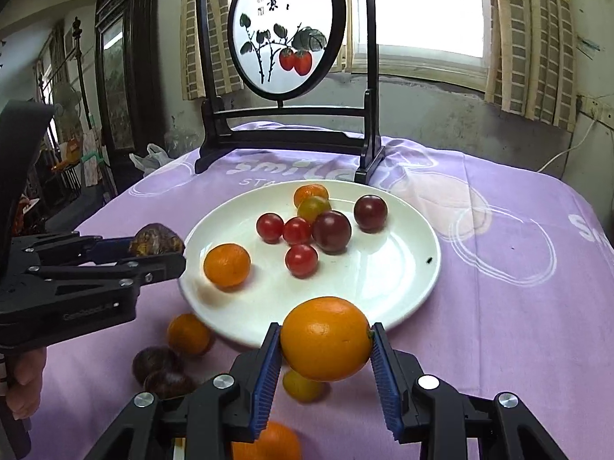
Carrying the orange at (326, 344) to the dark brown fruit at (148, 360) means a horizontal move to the left in the frame.
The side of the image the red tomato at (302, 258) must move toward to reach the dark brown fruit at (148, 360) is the left.
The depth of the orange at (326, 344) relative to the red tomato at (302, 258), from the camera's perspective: closer.
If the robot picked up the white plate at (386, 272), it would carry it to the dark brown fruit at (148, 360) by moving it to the left in the frame.
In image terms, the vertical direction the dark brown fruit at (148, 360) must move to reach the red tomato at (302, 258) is up.
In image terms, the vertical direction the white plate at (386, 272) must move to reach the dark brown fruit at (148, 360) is down.
